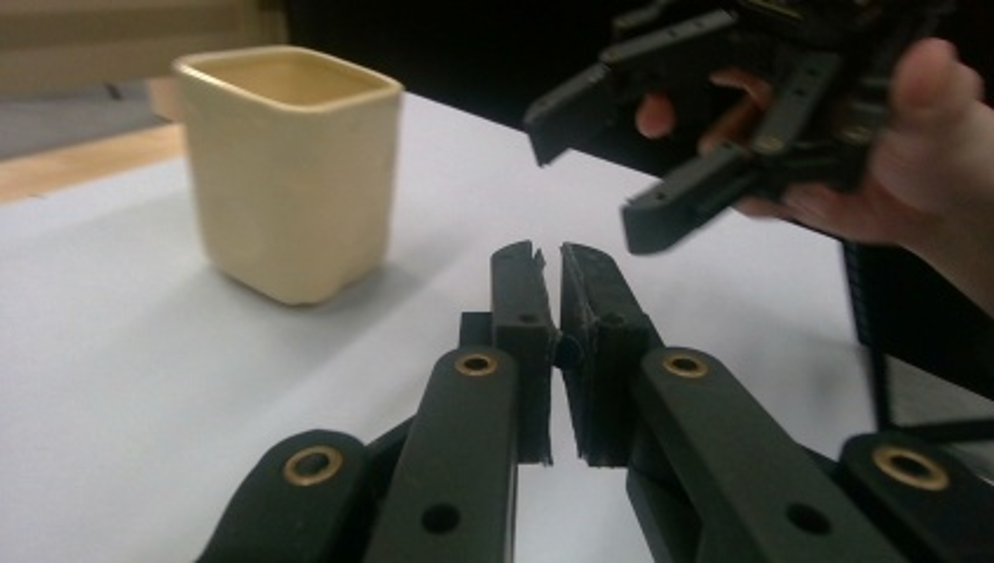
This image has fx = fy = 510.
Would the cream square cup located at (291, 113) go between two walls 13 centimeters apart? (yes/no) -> yes
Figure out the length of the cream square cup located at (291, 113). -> roughly 13.8 centimeters
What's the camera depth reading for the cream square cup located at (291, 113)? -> roughly 20.7 centimeters
